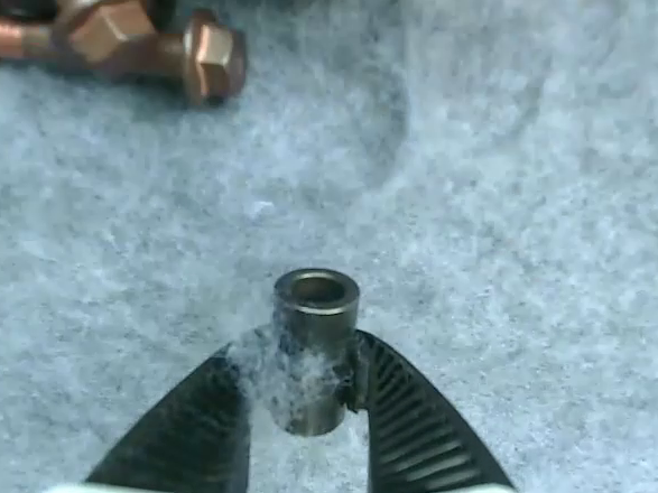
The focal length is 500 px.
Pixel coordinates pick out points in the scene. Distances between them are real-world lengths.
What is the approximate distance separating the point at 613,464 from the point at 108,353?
0.16 meters

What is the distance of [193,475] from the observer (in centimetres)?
8.1

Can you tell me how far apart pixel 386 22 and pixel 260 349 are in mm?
77

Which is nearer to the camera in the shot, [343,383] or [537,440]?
[343,383]

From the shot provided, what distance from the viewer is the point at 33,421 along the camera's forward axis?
0.535 ft

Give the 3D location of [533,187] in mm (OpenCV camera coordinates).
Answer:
(50, -14, 123)

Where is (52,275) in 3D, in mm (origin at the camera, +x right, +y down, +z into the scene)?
(-76, 8, 142)

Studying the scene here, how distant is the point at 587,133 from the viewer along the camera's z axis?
0.390 ft

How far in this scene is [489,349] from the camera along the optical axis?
14.0 cm

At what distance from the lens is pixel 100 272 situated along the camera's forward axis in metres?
0.14

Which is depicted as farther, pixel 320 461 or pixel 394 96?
pixel 320 461

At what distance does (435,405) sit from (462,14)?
8.4cm

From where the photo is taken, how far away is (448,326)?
137 millimetres

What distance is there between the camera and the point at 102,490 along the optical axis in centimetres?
7.4

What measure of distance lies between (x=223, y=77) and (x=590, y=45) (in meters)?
0.08

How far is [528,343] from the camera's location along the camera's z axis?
0.454 feet

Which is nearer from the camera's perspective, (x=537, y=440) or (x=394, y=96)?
(x=394, y=96)
